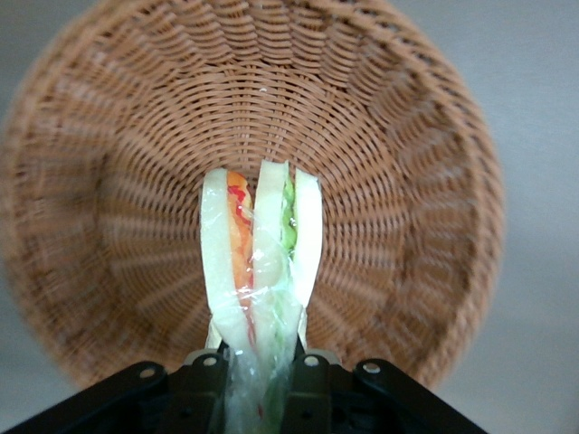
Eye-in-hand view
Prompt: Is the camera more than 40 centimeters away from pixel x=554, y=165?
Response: Nope.

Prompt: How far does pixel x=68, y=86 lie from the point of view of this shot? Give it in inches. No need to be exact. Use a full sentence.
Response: Pixel x=68, y=86 has a depth from the camera of 8 inches.

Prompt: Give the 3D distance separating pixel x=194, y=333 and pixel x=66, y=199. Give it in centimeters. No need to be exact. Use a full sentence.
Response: Between pixel x=194, y=333 and pixel x=66, y=199, the distance is 13 centimeters.

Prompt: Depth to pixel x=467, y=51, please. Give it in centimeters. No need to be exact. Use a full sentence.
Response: From the lens, pixel x=467, y=51 is about 22 centimeters away.

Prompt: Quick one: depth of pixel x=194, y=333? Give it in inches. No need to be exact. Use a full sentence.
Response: Pixel x=194, y=333 is at a depth of 10 inches.

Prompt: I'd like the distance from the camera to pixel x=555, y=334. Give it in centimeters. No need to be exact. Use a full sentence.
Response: The depth of pixel x=555, y=334 is 27 centimeters.

